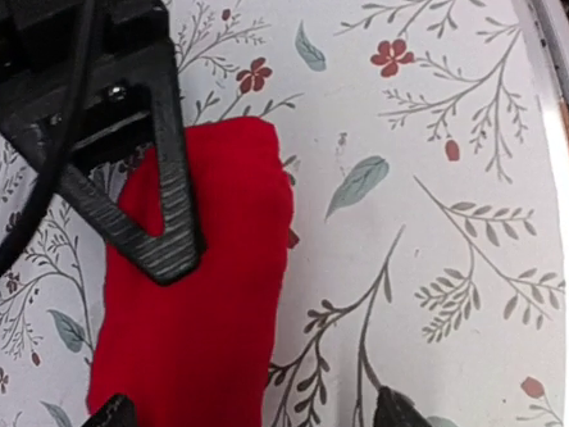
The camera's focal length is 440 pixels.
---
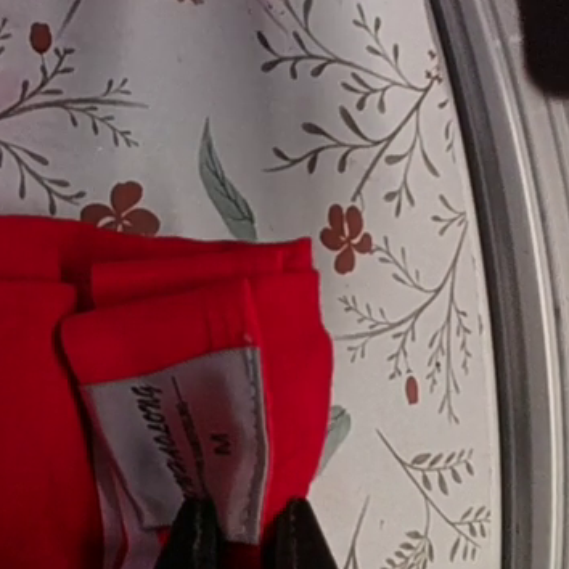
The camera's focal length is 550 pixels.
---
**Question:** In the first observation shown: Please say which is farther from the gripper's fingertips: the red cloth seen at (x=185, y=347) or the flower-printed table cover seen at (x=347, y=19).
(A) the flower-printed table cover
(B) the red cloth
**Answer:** (A) the flower-printed table cover

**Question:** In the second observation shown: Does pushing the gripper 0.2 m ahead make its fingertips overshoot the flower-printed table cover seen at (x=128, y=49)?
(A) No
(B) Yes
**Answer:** (B) Yes

